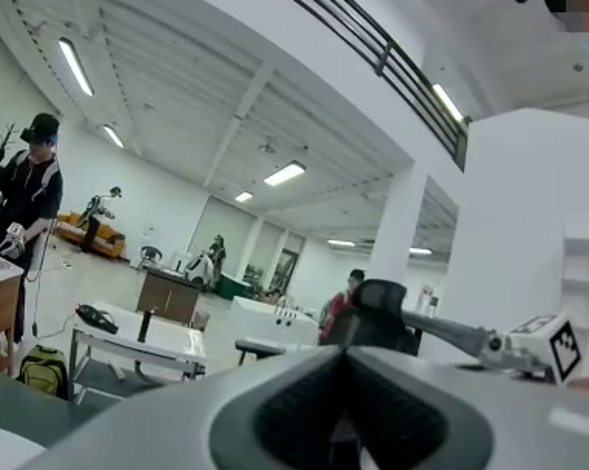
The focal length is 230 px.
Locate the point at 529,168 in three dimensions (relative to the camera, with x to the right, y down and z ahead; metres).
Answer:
(2.407, -0.710, 1.619)

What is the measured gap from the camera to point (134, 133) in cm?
433.5

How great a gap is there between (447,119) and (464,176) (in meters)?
0.986

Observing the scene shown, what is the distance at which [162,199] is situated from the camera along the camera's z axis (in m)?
5.484

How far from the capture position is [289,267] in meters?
5.651

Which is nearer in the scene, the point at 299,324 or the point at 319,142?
the point at 319,142

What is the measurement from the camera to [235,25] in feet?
3.992

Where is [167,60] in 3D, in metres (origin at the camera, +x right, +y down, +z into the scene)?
(-1.447, -1.843, 2.088)

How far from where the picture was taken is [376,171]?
2846mm

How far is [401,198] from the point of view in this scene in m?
1.932

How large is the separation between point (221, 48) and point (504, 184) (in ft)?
10.305

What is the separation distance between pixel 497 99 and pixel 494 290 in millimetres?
4153

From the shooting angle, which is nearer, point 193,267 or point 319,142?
point 319,142

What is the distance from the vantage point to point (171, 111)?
3110mm

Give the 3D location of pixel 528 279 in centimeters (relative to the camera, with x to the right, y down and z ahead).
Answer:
(199.1, 40.8, 138.1)

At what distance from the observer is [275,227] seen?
576.3 centimetres

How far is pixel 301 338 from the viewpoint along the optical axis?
4.205 meters

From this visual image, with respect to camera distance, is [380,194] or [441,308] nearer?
[441,308]

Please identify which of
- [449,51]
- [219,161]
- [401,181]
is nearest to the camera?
[401,181]

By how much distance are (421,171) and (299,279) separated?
4.154m

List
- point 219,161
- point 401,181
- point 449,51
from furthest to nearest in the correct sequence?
point 219,161
point 449,51
point 401,181

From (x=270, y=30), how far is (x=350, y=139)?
1.446 meters

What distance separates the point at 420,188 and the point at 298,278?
4.067 meters
